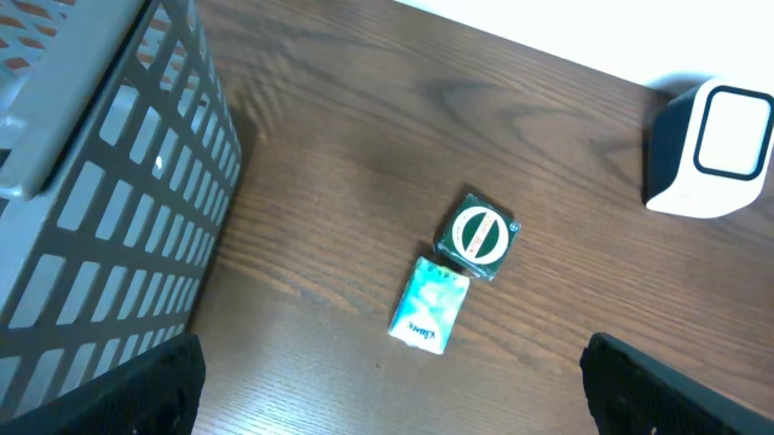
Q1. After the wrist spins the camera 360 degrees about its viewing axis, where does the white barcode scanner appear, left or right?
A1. Right

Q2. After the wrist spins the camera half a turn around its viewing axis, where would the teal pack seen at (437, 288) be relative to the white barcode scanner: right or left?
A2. Right

